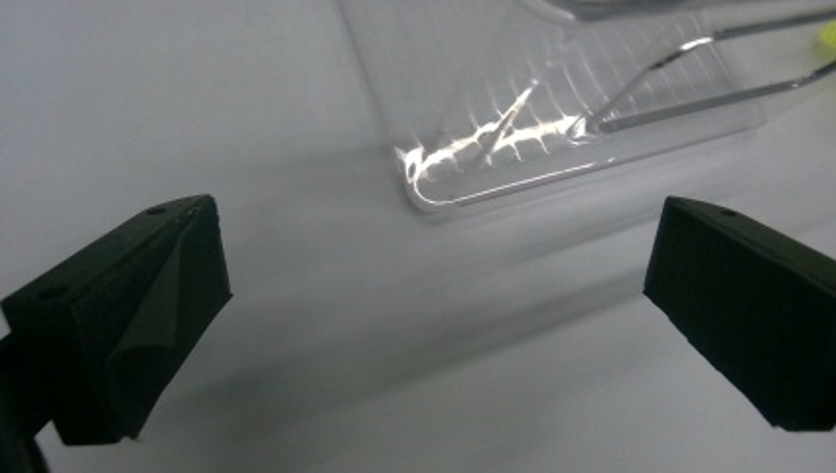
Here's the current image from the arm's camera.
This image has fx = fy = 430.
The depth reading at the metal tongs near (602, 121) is 15.4 centimeters.
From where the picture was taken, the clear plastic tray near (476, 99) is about 14.5 centimeters away.
